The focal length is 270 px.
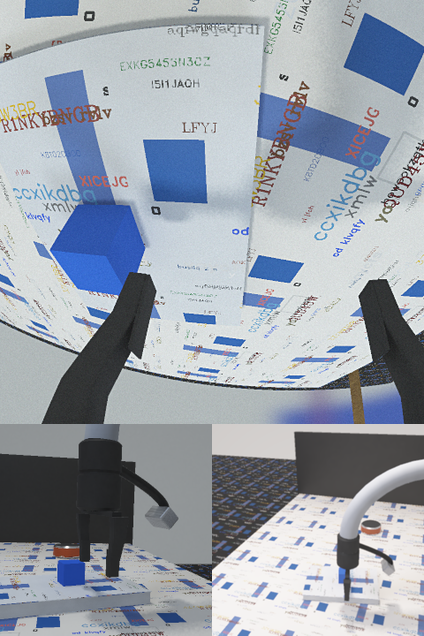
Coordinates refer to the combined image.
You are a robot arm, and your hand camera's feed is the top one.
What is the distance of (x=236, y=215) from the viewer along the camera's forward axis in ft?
0.450

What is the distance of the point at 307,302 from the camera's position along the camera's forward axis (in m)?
0.227

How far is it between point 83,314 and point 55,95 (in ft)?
0.966

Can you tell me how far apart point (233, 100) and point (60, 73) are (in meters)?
0.077

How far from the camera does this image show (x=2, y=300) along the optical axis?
14.24 inches

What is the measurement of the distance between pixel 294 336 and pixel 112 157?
276mm

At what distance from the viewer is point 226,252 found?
0.517 ft

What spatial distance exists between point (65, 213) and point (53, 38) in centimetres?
10.2

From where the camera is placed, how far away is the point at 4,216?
0.650 ft

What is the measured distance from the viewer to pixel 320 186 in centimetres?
14.2

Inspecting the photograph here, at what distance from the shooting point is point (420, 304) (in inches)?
8.80

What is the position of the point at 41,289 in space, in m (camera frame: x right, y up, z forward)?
(-0.217, -0.095, 0.284)

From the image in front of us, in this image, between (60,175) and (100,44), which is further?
(60,175)

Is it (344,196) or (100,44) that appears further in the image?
(344,196)

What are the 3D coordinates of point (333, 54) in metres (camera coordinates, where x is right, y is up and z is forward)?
(0.051, 0.069, 0.095)

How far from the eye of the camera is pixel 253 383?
1.541ft

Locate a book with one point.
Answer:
(140, 150)

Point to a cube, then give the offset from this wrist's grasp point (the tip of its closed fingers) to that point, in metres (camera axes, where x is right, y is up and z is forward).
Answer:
[99,248], offset (-0.074, 0.016, 0.011)
